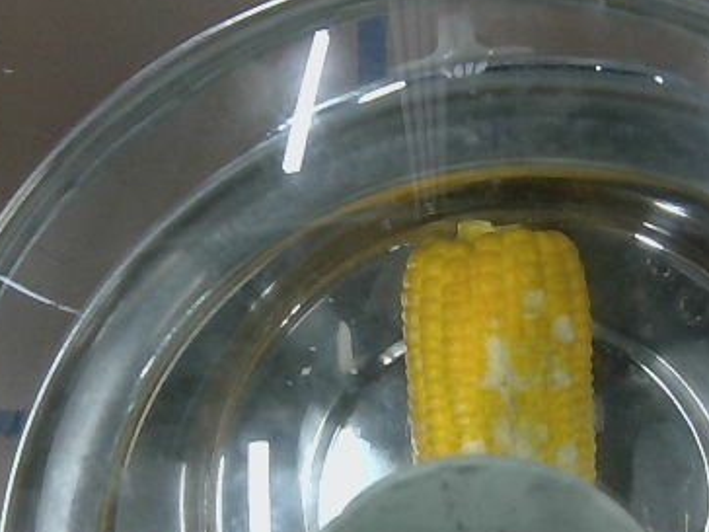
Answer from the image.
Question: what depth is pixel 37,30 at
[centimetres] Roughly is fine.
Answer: Roughly 35 cm from the viewpoint.

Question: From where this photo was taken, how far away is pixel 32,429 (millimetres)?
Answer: The depth is 199 mm.

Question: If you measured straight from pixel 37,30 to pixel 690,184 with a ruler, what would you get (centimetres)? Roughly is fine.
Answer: ~25 cm

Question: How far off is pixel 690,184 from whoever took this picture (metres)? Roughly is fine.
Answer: I'd estimate 0.21 m.

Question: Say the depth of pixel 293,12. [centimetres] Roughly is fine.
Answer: Depth: 18 cm.

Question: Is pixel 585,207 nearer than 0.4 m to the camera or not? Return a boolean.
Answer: True

